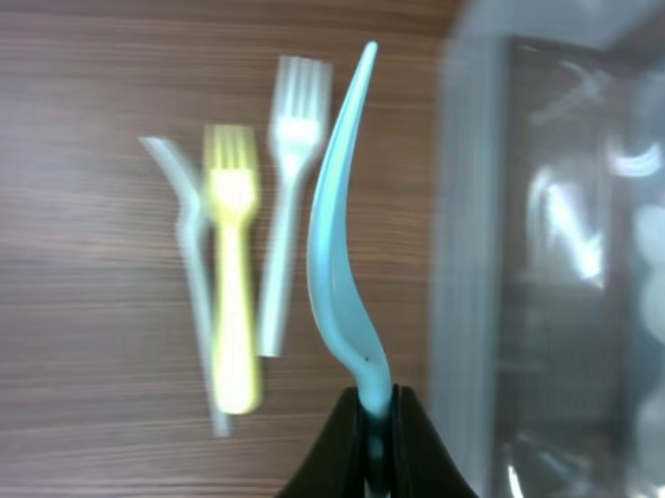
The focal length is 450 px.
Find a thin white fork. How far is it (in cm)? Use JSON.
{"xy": [299, 115], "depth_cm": 26.0}
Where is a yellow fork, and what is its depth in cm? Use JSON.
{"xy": [232, 159], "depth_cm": 25.4}
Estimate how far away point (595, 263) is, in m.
0.291
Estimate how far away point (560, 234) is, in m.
0.288
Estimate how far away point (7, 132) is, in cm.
23.7
